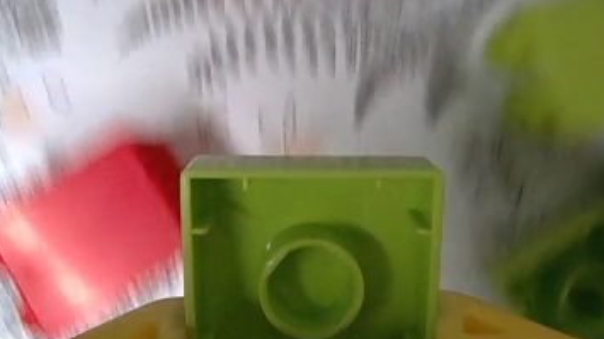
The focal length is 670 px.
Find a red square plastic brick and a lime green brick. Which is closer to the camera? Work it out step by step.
Red square plastic brick: pixel (85, 241), depth ~ 14.6 cm
Lime green brick: pixel (310, 252), depth ~ 8.0 cm
Depths: 8.0 < 14.6
Closer: lime green brick
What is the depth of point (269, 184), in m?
0.080
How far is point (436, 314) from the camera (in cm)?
8.0
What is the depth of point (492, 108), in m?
0.174
